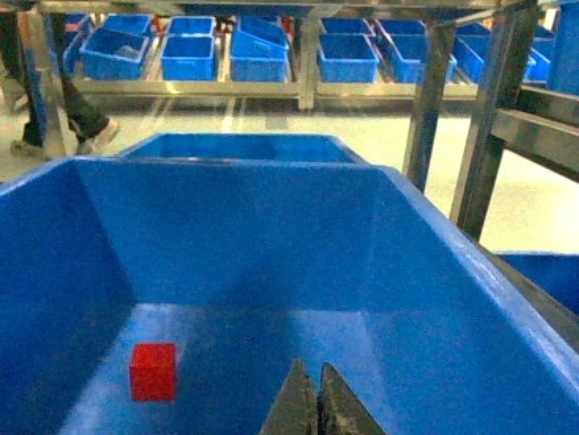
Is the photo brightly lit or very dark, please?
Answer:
Brightly lit
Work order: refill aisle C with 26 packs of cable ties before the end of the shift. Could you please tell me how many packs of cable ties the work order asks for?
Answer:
26 packs
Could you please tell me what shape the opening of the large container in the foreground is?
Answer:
Roughly rectangular
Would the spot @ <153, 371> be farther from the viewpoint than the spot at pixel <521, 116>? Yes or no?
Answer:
no
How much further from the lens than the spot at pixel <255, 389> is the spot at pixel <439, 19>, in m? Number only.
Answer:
0.420
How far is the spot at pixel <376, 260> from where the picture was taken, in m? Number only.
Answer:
0.548
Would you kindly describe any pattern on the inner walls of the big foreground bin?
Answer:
Plain, with no obvious pattern
